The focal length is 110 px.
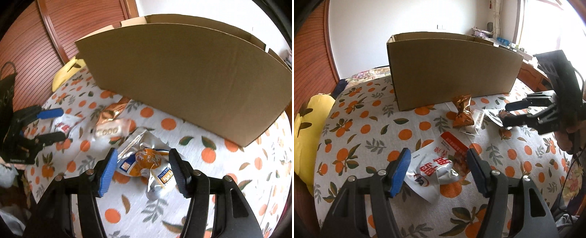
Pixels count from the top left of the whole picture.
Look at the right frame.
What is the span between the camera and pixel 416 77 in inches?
6.21

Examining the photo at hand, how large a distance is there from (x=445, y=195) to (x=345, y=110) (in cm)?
26.6

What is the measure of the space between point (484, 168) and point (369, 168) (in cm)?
14.0

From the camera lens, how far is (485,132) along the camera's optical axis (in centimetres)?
17.7

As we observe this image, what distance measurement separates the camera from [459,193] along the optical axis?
11.2 cm

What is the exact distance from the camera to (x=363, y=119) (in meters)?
0.18

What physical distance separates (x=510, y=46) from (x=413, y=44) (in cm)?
198.2

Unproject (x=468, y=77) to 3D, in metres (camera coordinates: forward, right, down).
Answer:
(0.191, 0.053, -0.080)

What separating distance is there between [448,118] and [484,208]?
15.2 centimetres

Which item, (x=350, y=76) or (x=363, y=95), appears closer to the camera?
(x=363, y=95)

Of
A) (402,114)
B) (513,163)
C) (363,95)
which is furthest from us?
(363,95)

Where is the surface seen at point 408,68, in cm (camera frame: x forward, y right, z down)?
(14.1, -4.4, -7.4)

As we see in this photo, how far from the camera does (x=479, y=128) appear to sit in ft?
0.54

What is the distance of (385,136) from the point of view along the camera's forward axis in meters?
0.16

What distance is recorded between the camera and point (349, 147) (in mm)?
136

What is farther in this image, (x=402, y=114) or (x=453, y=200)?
(x=402, y=114)

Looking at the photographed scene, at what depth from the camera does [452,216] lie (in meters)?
0.09

